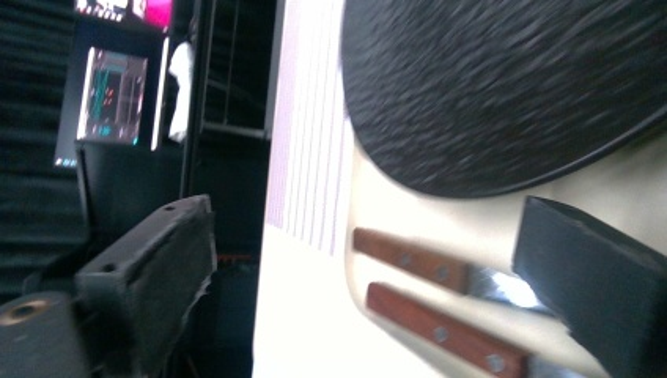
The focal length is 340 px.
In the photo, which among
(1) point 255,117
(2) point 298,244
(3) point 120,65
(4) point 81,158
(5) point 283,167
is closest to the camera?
(2) point 298,244

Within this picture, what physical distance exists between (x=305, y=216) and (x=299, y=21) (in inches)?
8.99

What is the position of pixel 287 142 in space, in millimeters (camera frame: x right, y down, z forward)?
(-54, -54, 399)

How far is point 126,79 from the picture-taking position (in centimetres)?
143.1

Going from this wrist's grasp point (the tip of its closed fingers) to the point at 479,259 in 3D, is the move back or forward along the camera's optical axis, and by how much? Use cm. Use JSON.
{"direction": "forward", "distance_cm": 3.1}

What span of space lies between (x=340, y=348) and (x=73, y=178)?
1915 millimetres

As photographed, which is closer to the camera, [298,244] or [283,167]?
[298,244]

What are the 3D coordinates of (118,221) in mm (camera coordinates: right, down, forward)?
(-907, 135, 1433)

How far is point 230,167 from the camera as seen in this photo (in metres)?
1.405

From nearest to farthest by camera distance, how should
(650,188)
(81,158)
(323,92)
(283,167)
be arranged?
(650,188) < (323,92) < (283,167) < (81,158)

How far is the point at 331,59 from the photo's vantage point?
0.303m

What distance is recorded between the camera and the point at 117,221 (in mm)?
1433

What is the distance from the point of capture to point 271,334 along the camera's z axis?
1.312 feet

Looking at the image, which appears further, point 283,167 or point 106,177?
point 106,177

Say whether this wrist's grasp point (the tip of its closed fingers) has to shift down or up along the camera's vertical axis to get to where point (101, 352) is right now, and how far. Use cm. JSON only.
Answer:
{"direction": "down", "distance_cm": 2.1}

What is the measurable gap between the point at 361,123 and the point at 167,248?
5.64 inches

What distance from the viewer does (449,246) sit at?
16.0 cm

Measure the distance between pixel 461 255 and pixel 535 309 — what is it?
0.038m

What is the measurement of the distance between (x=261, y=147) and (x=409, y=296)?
1496 millimetres

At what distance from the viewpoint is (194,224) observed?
0.083m

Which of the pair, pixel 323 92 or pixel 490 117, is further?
pixel 323 92

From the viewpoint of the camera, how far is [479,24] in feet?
0.453

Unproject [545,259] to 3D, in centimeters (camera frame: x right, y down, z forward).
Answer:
(4.9, 1.6, 7.9)

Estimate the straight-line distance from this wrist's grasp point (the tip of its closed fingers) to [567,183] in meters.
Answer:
0.070

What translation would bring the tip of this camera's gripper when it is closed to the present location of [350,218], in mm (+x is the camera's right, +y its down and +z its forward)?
(1, 12, 114)

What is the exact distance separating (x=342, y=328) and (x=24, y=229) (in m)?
1.975

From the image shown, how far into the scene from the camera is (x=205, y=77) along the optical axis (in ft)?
3.682
